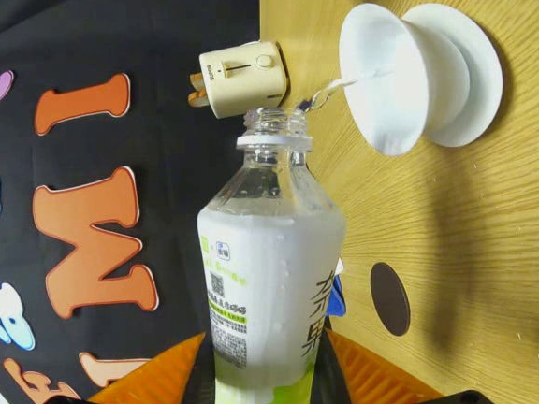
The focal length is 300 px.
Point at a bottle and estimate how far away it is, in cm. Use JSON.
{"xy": [269, 281], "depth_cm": 9.2}
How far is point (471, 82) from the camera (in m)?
0.093
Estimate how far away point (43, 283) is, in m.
0.583
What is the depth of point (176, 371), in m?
0.098
